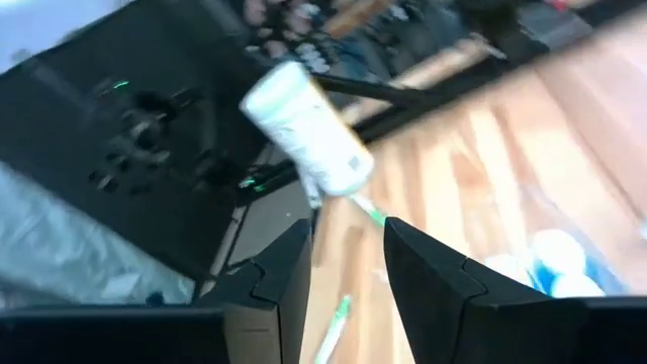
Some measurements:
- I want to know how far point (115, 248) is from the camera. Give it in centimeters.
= 197.9
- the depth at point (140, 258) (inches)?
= 81.7
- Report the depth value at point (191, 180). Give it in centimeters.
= 64.8
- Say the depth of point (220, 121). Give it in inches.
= 33.3
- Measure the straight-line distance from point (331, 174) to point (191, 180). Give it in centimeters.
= 29.7
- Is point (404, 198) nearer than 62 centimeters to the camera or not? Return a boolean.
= true
